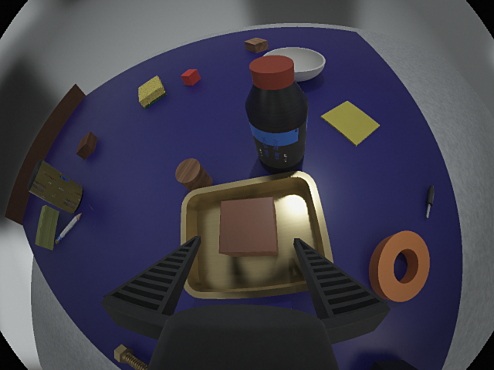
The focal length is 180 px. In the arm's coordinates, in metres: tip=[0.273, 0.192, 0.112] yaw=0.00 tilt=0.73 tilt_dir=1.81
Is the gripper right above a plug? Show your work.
Plug: pixel (429, 200)
Spot straight below the gripper: (255, 246)
Error right in the picture ≈ 0.202 m
Error up in the picture ≈ 0.027 m
Picture right, in the arm's axes = (cos(yaw), sin(yaw)) = (cos(0.00), sin(0.00)) = (1.000, 0.000)
Picture up, in the arm's axes = (-sin(yaw), cos(yaw)) = (0.000, 1.000)
Move = error right × picture right + error up × picture up = 0.202 × (1.000, 0.000) + 0.027 × (0.000, 1.000) = (0.202, 0.027) m
New position = tip + move = (0.273, 0.192) + (0.202, 0.027) = (0.475, 0.219) m
Length of the move = √(0.202² + 0.027²) = 0.204 m
Lined up (within 0.02 m)? 0.204 ≥ 0.02, so no
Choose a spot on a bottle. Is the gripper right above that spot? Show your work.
Bottle: pixel (277, 114)
Spot straight below the gripper: (255, 246)
Error right in the picture ≈ 0.028 m
Error up in the picture ≈ 0.077 m
Picture right, in the arm's axes = (cos(yaw), sin(yaw)) = (cos(0.00), sin(0.00)) = (1.000, 0.000)
Picture up, in the arm's axes = (-sin(yaw), cos(yaw)) = (0.000, 1.000)
Move = error right × picture right + error up × picture up = 0.028 × (1.000, 0.000) + 0.077 × (0.000, 1.000) = (0.028, 0.077) m
New position = tip + move = (0.273, 0.192) + (0.028, 0.077) = (0.301, 0.269) m
Length of the move = √(0.028² + 0.077²) = 0.082 m
Lined up (within 0.02 m)? 0.082 ≥ 0.02, so no
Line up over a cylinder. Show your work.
Cylinder: pixel (193, 175)
Spot straight below the gripper: (255, 246)
Error right in the picture ≈ -0.056 m
Error up in the picture ≈ 0.063 m
Picture right, in the arm's axes = (cos(yaw), sin(yaw)) = (cos(0.00), sin(0.00)) = (1.000, 0.000)
Picture up, in the arm's axes = (-sin(yaw), cos(yaw)) = (0.000, 1.000)
Move = error right × picture right + error up × picture up = -0.056 × (1.000, 0.000) + 0.063 × (0.000, 1.000) = (-0.056, 0.063) m
New position = tip + move = (0.273, 0.192) + (-0.056, 0.063) = (0.217, 0.255) m
Length of the move = √((-0.056)² + 0.063²) = 0.084 m
Already lined up (within 0.02 m)? 0.084 ≥ 0.02, so no
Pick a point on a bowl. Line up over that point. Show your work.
Bowl: pixel (302, 62)
Spot straight below the gripper: (255, 246)
Error right in the picture ≈ 0.093 m
Error up in the picture ≈ 0.308 m
Picture right, in the arm's axes = (cos(yaw), sin(yaw)) = (cos(0.00), sin(0.00)) = (1.000, 0.000)
Picture up, in the arm's axes = (-sin(yaw), cos(yaw)) = (0.000, 1.000)
Move = error right × picture right + error up × picture up = 0.093 × (1.000, 0.000) + 0.308 × (0.000, 1.000) = (0.093, 0.308) m
New position = tip + move = (0.273, 0.192) + (0.093, 0.308) = (0.366, 0.500) m
Length of the move = √(0.093² + 0.308²) = 0.322 m
Already lined up (within 0.02 m)? 0.322 ≥ 0.02, so no
